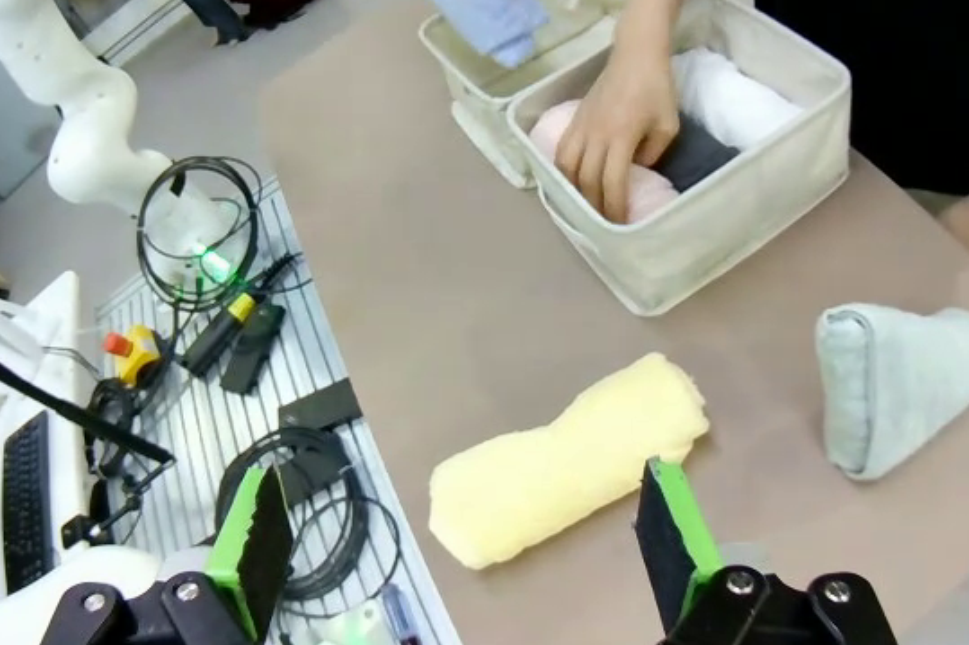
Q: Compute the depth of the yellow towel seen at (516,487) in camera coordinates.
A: Around 19.4 in
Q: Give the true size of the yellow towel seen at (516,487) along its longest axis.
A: Around 9.4 in
